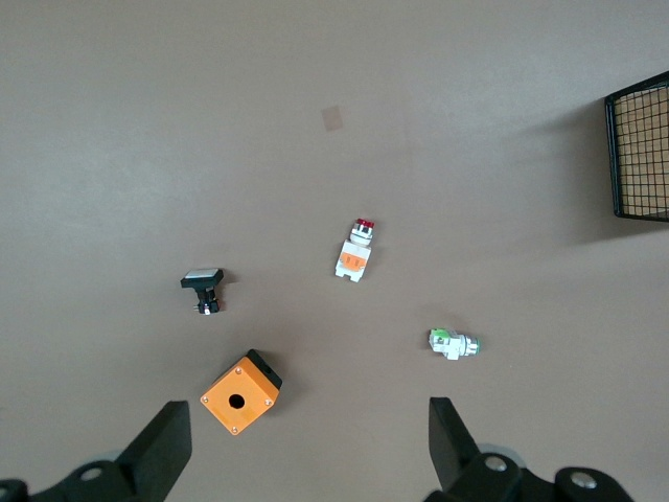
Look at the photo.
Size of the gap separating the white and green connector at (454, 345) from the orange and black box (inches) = 9
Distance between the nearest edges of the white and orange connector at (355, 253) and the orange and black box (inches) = 6
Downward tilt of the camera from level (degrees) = 80
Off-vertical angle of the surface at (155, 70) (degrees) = 90
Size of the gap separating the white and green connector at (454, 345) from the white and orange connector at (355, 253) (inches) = 5
